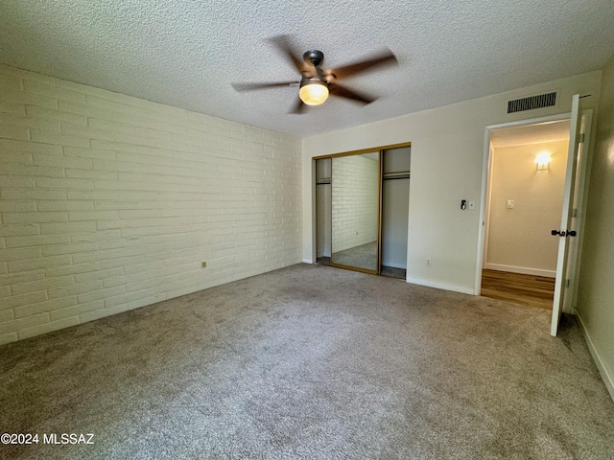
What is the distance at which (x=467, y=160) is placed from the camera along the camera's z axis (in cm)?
331

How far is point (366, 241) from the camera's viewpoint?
5309 millimetres

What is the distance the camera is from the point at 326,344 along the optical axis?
2.27 m

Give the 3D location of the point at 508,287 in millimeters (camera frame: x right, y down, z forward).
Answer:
(3071, 868, 3830)

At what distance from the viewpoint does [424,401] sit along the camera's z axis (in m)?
1.61

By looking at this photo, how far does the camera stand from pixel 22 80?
91.3 inches

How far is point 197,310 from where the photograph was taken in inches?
120

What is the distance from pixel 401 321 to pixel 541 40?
2694 mm

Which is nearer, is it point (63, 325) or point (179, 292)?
point (63, 325)

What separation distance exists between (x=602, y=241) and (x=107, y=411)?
390 centimetres

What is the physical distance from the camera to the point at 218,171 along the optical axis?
3805 millimetres

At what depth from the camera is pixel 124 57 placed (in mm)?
2154

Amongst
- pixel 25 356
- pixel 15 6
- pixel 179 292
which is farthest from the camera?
pixel 179 292

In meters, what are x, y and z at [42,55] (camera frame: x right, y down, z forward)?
(-2.21, -1.46, 2.11)

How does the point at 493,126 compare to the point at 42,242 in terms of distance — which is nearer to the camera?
the point at 42,242

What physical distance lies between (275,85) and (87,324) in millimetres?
3133

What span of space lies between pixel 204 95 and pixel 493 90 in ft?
11.0

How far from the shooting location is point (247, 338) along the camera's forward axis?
237 centimetres

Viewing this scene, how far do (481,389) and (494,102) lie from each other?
3146mm

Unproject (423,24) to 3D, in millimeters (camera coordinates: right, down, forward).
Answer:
(827, -1460, 1787)

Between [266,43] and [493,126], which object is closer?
[266,43]

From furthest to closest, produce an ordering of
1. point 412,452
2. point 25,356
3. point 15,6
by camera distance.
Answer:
point 25,356 → point 15,6 → point 412,452

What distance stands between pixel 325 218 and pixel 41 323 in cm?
438
